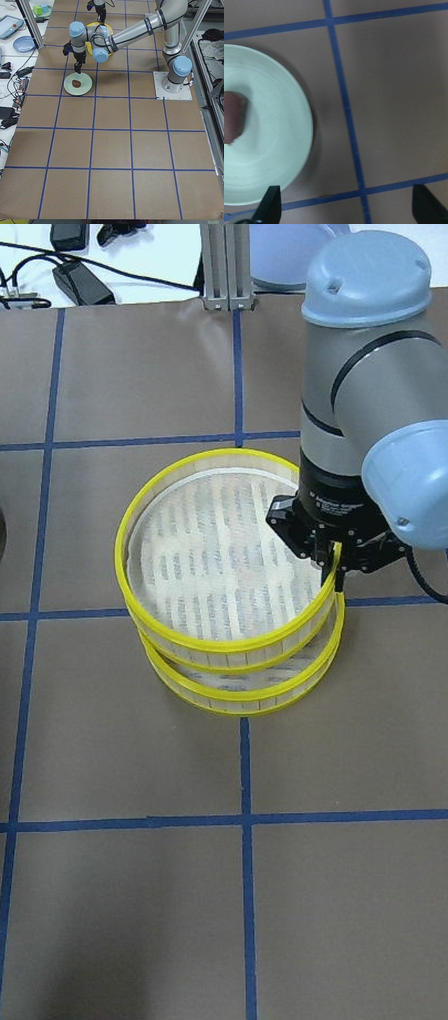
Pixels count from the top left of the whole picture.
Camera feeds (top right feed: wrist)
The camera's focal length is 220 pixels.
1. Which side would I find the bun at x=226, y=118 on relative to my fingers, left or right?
Left, I think.
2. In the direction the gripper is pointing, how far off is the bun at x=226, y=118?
0.097 metres in the pointing direction.
